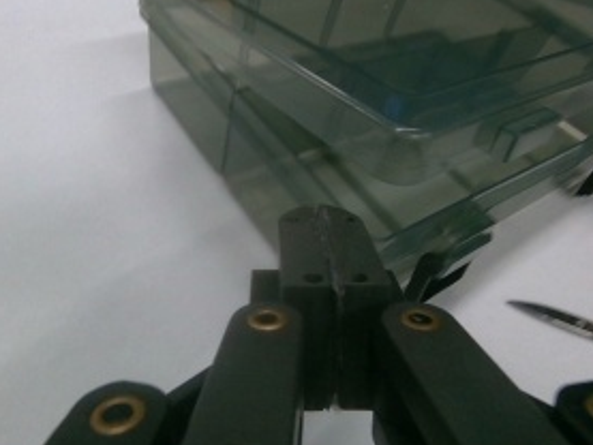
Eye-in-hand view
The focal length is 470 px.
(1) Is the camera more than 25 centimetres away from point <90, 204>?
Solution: no
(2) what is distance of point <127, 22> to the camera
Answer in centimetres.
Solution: ~22.3 centimetres
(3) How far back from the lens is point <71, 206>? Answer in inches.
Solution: ~5.8 inches
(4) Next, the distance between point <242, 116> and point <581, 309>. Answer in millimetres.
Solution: ~140 millimetres
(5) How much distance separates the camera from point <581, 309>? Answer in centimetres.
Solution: ~17.4 centimetres
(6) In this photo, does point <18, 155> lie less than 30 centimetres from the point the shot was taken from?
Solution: yes
